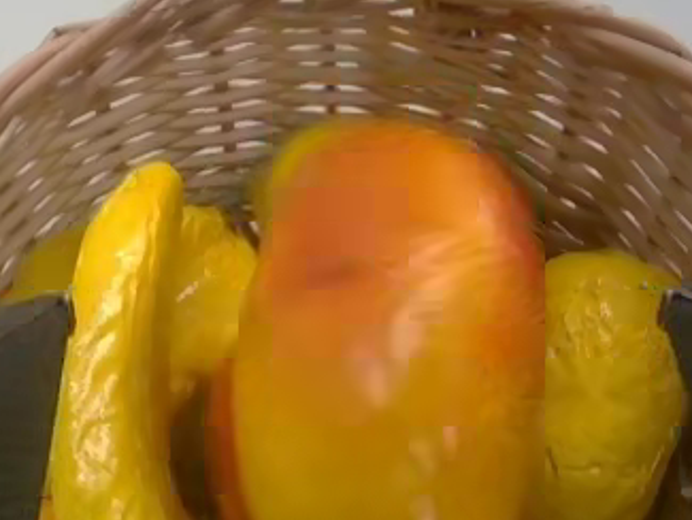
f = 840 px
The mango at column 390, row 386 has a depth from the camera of 0.14 meters.
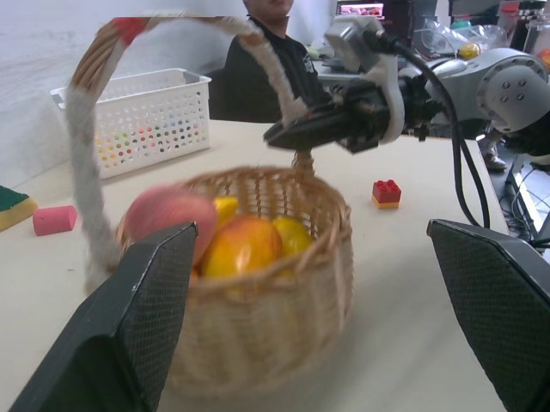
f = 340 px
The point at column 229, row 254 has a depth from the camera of 0.25 meters.
